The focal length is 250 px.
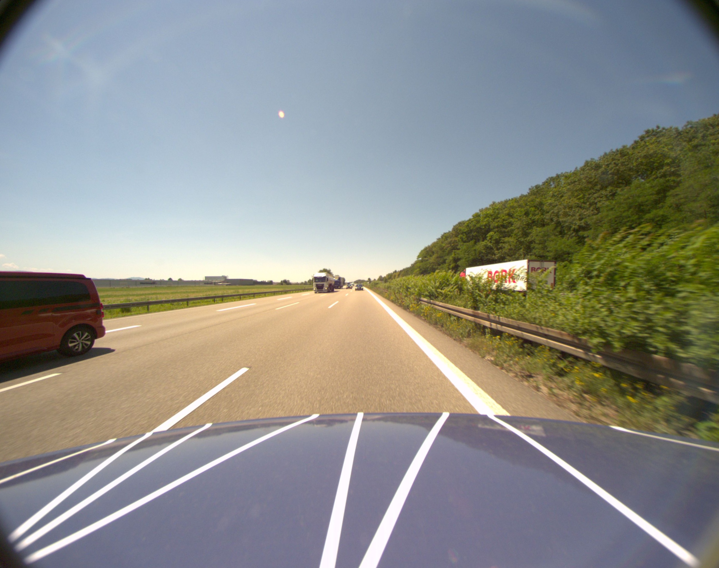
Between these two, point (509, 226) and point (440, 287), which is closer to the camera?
point (440, 287)

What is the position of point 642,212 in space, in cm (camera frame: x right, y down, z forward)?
(3254, -857, 2914)

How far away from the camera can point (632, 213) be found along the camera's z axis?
29075 millimetres

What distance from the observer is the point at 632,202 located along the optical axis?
29.1m

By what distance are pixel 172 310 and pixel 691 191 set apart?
49491 millimetres

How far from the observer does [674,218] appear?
84.9 ft

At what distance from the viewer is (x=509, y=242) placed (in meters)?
60.5

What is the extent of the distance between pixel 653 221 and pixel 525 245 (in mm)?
22259

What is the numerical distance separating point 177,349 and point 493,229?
81139 mm

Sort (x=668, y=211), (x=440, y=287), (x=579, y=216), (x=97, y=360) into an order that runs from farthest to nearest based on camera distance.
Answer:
(x=579, y=216), (x=668, y=211), (x=440, y=287), (x=97, y=360)

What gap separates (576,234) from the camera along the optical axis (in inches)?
1543

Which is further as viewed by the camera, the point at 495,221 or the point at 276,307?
the point at 495,221

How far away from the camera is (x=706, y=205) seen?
74.1 ft

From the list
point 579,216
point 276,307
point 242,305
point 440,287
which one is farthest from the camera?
point 579,216

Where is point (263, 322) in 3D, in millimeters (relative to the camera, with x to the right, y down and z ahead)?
(-4485, 1617, 11572)

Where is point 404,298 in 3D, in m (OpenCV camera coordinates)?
(2.81, 0.75, 16.33)

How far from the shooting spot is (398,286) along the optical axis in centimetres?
2027

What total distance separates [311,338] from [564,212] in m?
51.4

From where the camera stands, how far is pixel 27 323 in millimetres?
5108

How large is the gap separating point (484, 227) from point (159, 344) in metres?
78.4

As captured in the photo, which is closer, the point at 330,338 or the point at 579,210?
the point at 330,338

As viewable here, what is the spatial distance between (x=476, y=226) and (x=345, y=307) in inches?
2566

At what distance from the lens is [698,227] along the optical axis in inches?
943
